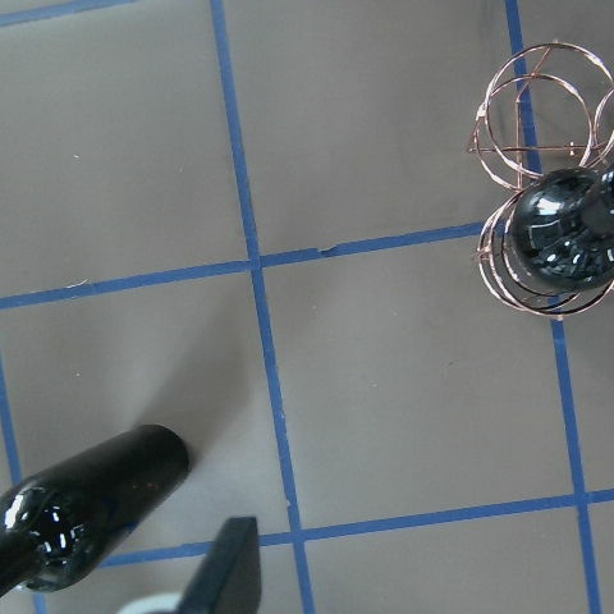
**Let me know the depth of the bottle at column 58, row 523. Reply in plain English.**
Roughly 350 mm.

**Tell me if the bottle at column 58, row 523 is further right than the fingers.**
No

